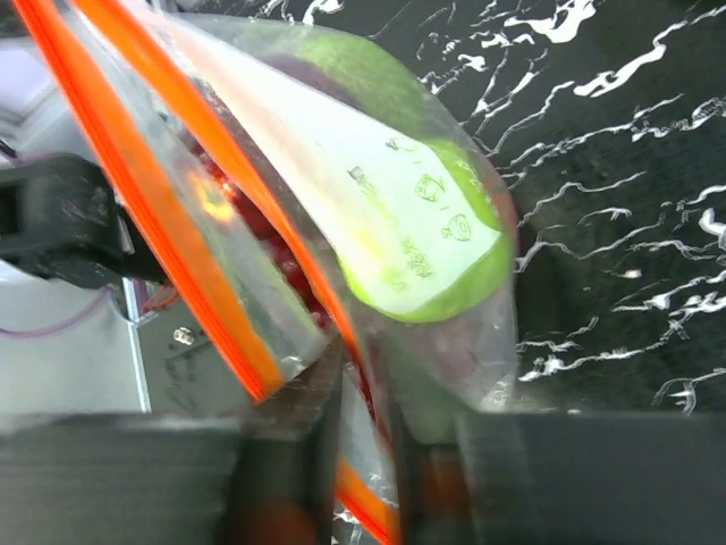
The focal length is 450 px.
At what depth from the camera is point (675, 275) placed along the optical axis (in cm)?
25.2

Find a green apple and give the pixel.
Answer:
[471,285]

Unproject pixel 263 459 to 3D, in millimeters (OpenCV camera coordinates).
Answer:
(-10, 17, 42)

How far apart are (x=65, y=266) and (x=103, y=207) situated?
0.164ft

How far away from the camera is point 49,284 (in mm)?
528

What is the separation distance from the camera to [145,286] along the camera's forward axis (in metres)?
0.452

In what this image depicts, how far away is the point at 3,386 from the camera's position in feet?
1.797

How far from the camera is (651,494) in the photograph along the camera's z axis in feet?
0.097

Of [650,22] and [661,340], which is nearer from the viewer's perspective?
[661,340]

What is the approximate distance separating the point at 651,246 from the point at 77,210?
372mm

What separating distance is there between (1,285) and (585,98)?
2.274 ft

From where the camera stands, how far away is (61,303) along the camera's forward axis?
1.679 ft

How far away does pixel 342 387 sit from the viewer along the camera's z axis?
0.097m

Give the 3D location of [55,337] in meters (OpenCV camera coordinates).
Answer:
(-0.364, 0.070, 0.512)

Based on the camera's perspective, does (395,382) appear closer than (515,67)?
Yes

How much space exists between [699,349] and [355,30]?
13.29 inches

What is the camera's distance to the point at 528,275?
11.31 inches
